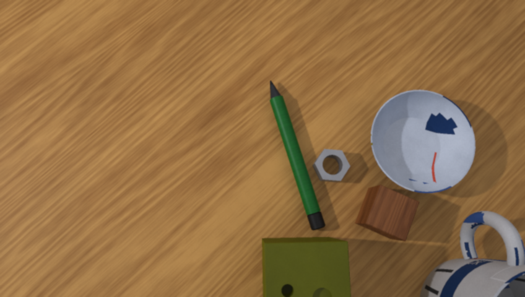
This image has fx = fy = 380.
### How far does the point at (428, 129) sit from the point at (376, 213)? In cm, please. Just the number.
9.6

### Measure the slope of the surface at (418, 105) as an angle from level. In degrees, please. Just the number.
47

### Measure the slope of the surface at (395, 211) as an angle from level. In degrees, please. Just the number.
0

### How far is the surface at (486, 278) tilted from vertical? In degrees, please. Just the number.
0

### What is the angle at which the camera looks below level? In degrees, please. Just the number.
79

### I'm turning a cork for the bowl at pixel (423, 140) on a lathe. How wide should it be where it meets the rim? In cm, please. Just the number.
8.3

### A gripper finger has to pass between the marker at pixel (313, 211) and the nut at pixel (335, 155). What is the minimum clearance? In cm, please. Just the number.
0.6

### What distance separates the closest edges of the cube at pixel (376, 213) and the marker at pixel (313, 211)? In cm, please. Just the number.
2.6

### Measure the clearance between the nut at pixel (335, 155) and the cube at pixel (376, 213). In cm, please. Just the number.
2.5

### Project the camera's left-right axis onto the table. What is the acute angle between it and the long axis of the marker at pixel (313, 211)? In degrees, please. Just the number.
73

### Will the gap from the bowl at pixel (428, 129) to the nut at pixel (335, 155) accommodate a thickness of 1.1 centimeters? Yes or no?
Yes

